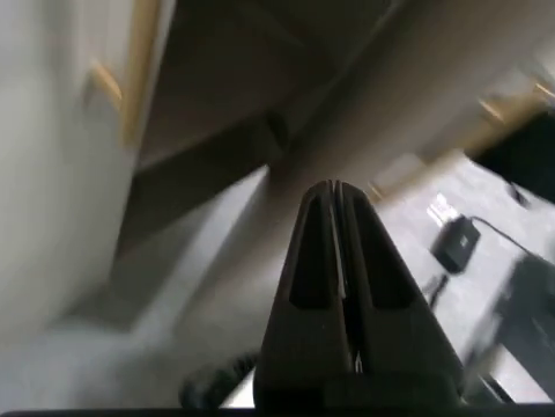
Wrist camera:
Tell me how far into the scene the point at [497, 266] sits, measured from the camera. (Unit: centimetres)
116.2
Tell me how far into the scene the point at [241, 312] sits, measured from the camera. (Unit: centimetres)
79.4
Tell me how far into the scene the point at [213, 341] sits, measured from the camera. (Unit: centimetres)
74.3
